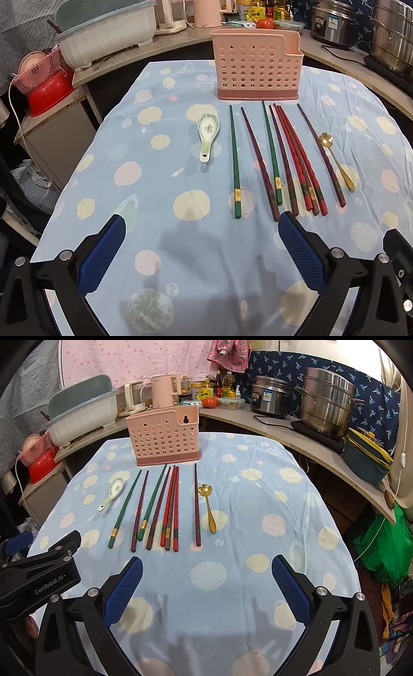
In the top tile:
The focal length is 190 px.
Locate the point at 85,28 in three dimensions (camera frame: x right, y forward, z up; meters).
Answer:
(-0.408, 0.413, 0.467)

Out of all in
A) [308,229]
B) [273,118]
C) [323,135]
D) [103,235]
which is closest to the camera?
[103,235]

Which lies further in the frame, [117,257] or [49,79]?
[49,79]

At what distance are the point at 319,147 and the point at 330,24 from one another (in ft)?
2.68

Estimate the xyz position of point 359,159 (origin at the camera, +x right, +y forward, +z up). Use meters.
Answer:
(0.265, 0.250, 0.011)

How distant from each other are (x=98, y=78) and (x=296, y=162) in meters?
0.65

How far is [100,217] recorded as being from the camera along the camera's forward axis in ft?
0.73

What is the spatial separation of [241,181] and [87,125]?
645 mm

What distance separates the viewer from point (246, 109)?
0.36 metres

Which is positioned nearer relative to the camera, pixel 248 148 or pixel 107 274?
pixel 107 274

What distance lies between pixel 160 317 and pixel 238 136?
28.0 centimetres

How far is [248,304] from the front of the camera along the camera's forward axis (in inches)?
5.94

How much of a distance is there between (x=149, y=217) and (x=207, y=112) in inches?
9.04

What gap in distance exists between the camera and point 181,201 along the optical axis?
238 mm

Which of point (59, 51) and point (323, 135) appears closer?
point (323, 135)

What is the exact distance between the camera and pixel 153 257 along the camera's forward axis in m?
0.19

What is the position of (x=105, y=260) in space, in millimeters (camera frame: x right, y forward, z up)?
(-51, 80, -48)

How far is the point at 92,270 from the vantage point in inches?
2.59

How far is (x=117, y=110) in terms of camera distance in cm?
39.3

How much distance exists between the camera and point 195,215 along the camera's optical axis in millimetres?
222

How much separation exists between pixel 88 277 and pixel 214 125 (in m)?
0.30

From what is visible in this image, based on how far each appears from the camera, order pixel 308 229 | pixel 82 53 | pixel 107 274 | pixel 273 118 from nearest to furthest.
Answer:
1. pixel 107 274
2. pixel 308 229
3. pixel 273 118
4. pixel 82 53

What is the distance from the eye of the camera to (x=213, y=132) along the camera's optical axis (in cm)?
31.8
